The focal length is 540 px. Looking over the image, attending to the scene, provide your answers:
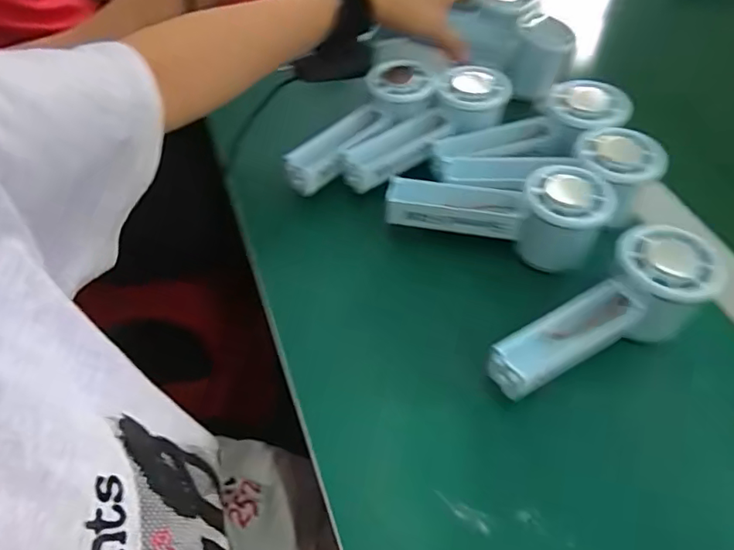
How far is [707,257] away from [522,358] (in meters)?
0.127

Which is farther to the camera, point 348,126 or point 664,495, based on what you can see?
point 348,126

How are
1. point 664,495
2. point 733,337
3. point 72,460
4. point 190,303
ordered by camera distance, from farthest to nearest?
1. point 190,303
2. point 733,337
3. point 664,495
4. point 72,460

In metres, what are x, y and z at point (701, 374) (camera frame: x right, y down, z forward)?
(0.213, 0.063, 0.359)

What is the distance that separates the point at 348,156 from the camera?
431 mm

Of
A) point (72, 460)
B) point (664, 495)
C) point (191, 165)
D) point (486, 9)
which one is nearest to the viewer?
point (72, 460)

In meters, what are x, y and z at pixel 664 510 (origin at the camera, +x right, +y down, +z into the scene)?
(0.168, 0.133, 0.318)

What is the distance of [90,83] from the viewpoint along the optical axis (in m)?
0.296

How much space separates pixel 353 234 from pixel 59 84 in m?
0.257

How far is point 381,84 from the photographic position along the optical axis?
46.2 cm

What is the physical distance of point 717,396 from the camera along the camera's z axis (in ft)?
1.154

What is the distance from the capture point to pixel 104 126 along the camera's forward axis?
0.303m

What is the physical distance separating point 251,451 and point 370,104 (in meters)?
0.345

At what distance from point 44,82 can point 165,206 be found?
0.399 meters

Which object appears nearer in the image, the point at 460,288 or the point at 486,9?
the point at 460,288

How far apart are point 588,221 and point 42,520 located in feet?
1.114

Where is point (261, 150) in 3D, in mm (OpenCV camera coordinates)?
(-102, -121, 520)

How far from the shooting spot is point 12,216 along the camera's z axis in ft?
0.776

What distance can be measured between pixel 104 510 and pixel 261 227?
334mm

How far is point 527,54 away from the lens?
496 millimetres

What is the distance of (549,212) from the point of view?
36.9 centimetres

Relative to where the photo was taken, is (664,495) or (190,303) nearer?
(664,495)

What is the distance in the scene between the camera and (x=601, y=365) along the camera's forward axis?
37.1 centimetres
